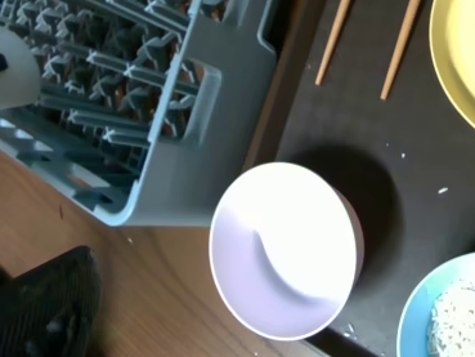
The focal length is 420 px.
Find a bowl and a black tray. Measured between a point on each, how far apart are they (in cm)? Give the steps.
Bowl: pixel (285, 232), depth ≈ 33.5 cm
Black tray: pixel (397, 148), depth ≈ 30.5 cm
Offset in the image plane ≈ 10.7 cm
Depth offset = 33.5 - 30.5 = 3.0 cm
Total distance = √(offset in the image plane² + depth offset²) = √(10.7² + 3.0²) = 11.1 cm
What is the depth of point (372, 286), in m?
0.300
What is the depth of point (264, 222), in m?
0.344
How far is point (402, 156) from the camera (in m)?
0.302
